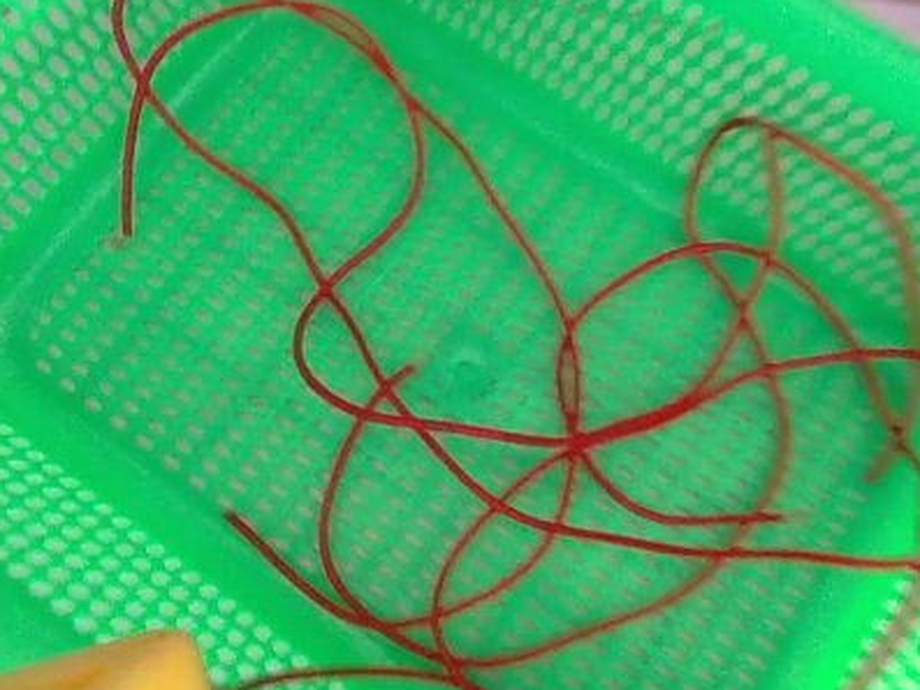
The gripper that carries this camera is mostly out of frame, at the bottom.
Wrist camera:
Prompt: Project the fingertip-to-green basket seen at [47, 399] vector onto the approach axis: how long is it?
(a) 0.453 meters (b) 0.199 meters (c) 0.683 meters (d) 0.300 meters
Response: b

Prompt: The gripper needs to line up with the green basket seen at [47, 399]; what side-to-side move does that take?
(a) right by 0.176 meters (b) left by 0.176 meters
Response: b

